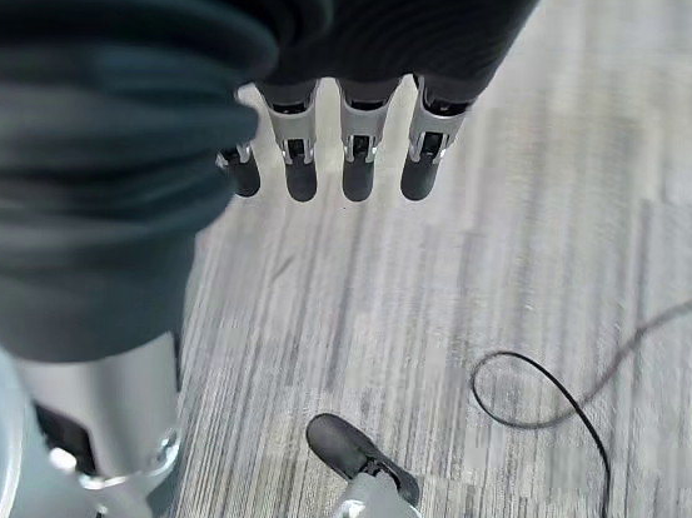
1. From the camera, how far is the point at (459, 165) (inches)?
~26.2 in
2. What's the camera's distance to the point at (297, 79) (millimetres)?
~88 mm
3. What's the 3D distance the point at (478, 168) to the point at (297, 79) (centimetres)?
~62.3 cm
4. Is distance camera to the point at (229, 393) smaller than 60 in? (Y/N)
Y
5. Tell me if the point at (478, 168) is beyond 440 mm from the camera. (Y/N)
Y
